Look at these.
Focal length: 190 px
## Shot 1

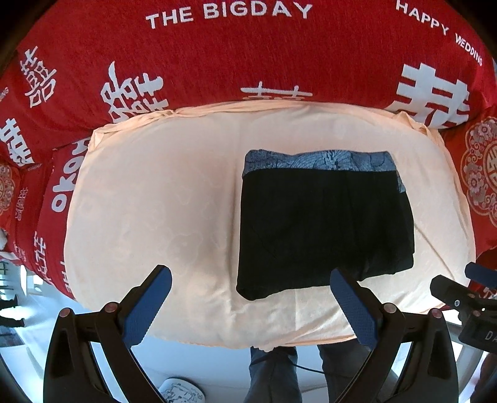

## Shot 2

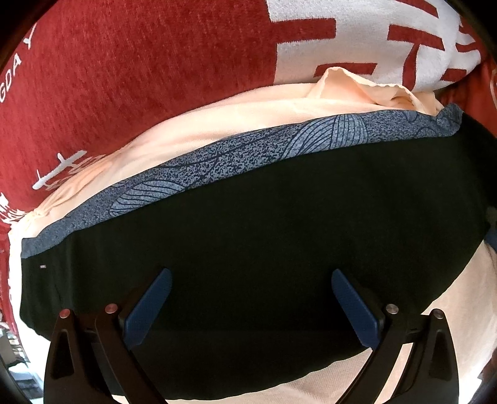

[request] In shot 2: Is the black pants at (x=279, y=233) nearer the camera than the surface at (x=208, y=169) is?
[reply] yes
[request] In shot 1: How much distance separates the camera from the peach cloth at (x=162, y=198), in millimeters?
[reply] 367 mm
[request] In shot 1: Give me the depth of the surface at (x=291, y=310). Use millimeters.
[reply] 298 mm
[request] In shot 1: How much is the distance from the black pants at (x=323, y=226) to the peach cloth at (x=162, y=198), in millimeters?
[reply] 310 mm
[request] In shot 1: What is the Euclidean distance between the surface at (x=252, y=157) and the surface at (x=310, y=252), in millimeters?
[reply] 167 mm
